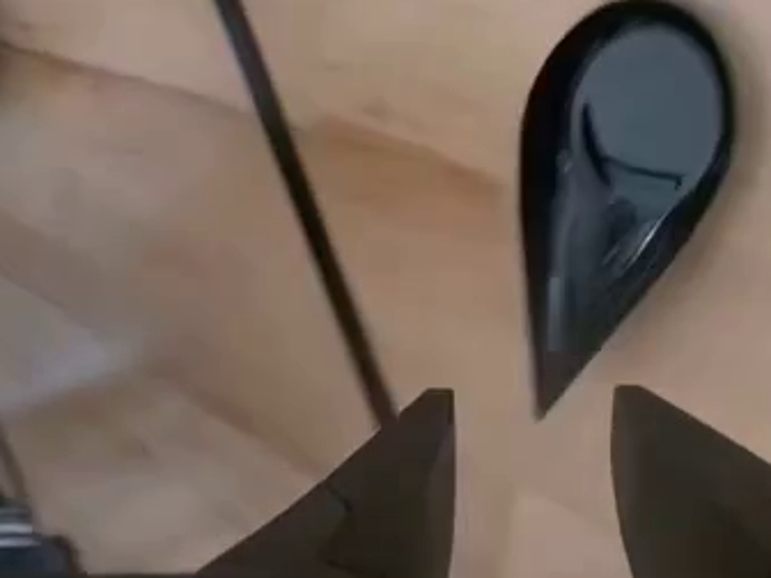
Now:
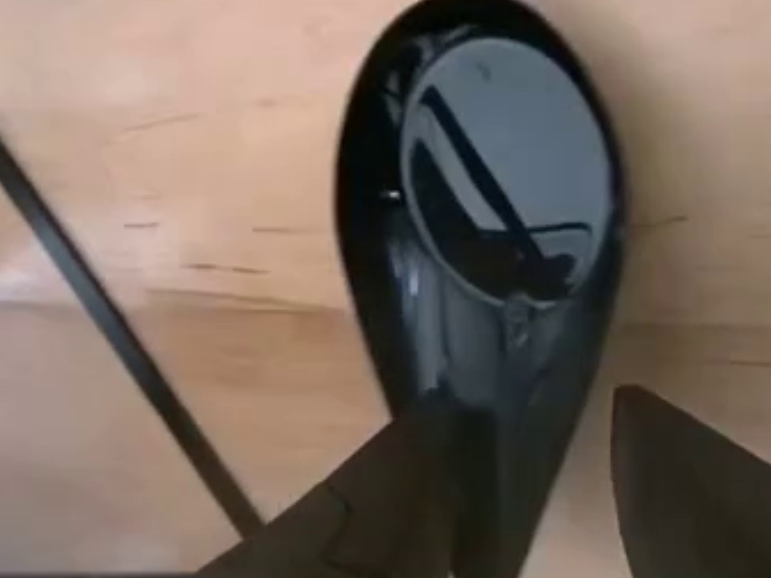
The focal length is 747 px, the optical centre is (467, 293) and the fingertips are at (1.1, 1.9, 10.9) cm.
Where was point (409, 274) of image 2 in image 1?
[564, 182]
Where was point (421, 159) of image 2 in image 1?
[587, 108]
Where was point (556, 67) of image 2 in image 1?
[712, 66]
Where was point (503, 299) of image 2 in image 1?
[617, 209]
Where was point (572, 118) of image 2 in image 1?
[712, 102]
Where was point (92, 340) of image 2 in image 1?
[253, 141]
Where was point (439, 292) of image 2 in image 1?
[576, 198]
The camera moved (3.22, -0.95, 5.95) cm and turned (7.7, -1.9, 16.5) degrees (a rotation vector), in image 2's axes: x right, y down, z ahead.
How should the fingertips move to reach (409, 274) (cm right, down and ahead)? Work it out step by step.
In image 1: (564, 182)
Lens distortion: small
With the camera's turn undone = (564, 182) rotated by (-7.7, 1.9, -16.5) degrees = (567, 255)
Parallax in x = 567 - 409 = 158 px
Pixels from centre = 567 - 467 = 100 px
Depth = (focal length * move right - pixels from centre * move ahead) / parallax = (747 * 3.22 - 100 * 5.95) / 158 = (2405.34 - 595) / 158 = 1810.34 / 158 = 11.5 cm
Right of the camera = (x - centre x) * depth / focal length = (409 - 467) * 11.5 / 747 = -0.9 cm
Down from the camera = (y - centre y) * depth / focal length = (274 - 293) * 11.5 / 747 = -0.3 cm
From the fingertips = (right, down, depth) - fingertips = (-0.9, -0.3, 11.5) - (1.1, 1.9, 10.9) = (-2.0, -2.2, 0.6) cm
Would closing now pinch that exact spot? maybe
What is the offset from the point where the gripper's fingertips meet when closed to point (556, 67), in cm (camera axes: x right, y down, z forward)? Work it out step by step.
In image 1: (712, 66)
Lens distortion: small
With the camera's turn undone = (712, 66) rotated by (-7.7, 1.9, -16.5) degrees = (671, 108)
Parallax in x = 671 - 556 = 115 px
Pixels from centre = 671 - 467 = 204 px
Depth = (focal length * move right - pixels from centre * move ahead) / parallax = (747 * 3.22 - 204 * 5.95) / 115 = (2405.34 - 1213.8) / 115 = 1191.54 / 115 = 10.4 cm
Right of the camera = (x - centre x) * depth / focal length = (556 - 467) * 10.4 / 747 = 1.2 cm
Down from the camera = (y - centre y) * depth / focal length = (67 - 293) * 10.4 / 747 = -3.1 cm
From the fingertips = (right, down, depth) - fingertips = (1.2, -3.1, 10.4) - (1.1, 1.9, 10.9) = (0.1, -5.0, -0.5) cm
Would closing now pinch that exact spot? no
